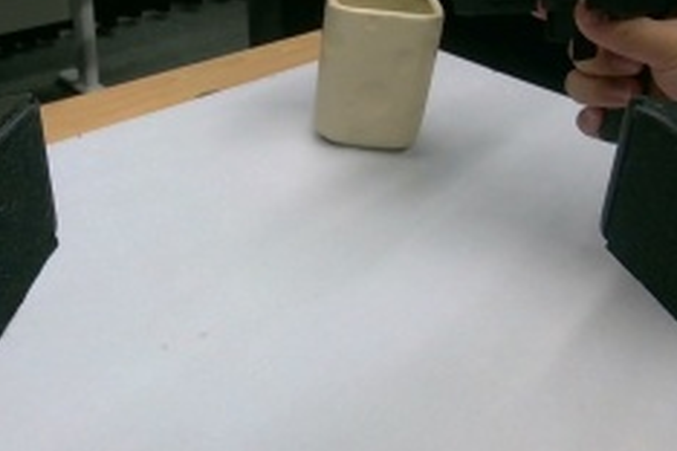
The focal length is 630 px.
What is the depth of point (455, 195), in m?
0.432
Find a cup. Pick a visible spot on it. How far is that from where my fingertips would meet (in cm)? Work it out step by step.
Where the fingertips would meet: at (339, 162), depth ≈ 11.2 cm
Cup: at (383, 18), depth ≈ 42.3 cm
Forward = object depth − fingertip depth = 42.3 − 11.2 = 31.1 cm
Right of the fingertips ≈ 5.7 cm
Down from the fingertips ≈ -9.1 cm
Straight-line distance = √(forward² + right² + down²) = √(31.1² + 5.7² + (-9.1)²) = 32.9 cm
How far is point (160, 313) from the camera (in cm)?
31.9
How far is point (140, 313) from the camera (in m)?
0.318
